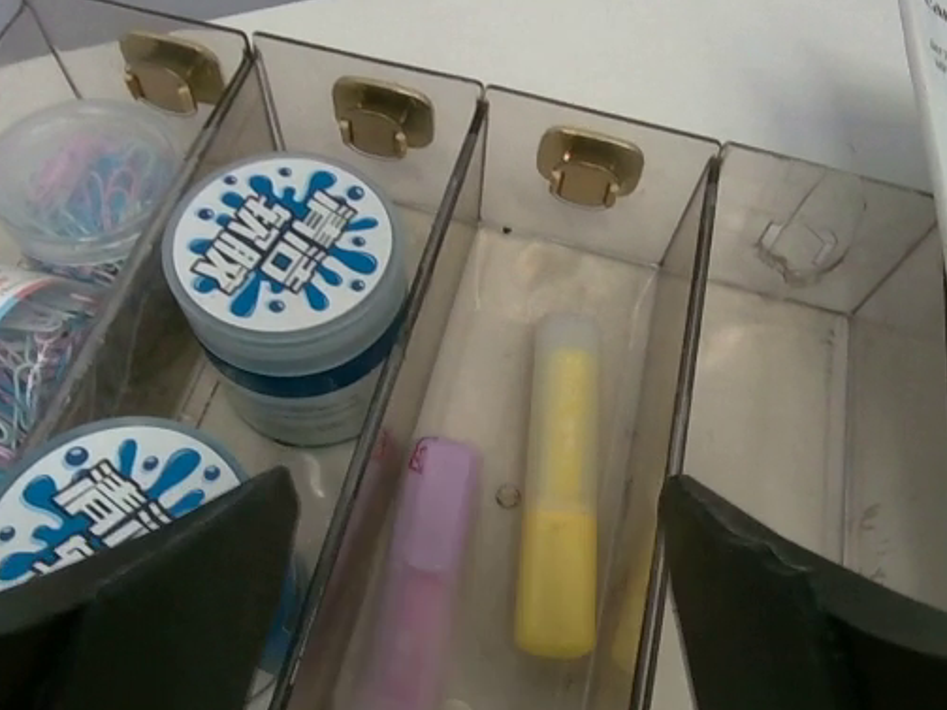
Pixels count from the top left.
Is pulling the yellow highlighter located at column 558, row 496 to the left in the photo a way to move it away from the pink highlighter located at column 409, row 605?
no
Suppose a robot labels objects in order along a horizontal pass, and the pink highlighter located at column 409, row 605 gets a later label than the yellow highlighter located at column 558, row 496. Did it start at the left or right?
right
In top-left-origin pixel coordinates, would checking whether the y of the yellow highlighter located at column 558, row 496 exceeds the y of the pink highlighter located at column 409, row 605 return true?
no
